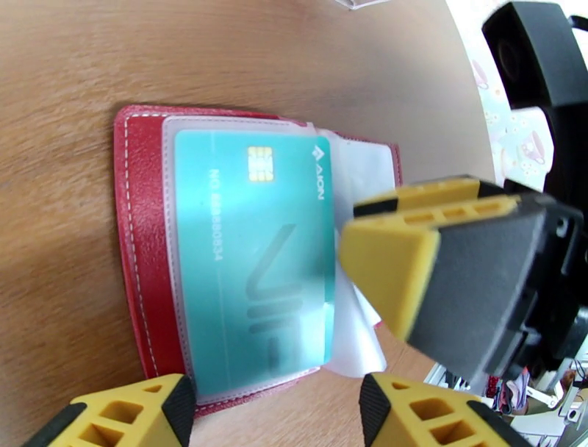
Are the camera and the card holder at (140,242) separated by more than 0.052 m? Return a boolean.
True
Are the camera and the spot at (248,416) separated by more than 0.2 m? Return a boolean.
False
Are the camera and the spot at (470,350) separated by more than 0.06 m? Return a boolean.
True
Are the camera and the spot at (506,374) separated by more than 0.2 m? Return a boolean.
False
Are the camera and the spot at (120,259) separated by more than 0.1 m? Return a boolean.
False
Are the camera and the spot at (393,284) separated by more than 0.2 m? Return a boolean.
False
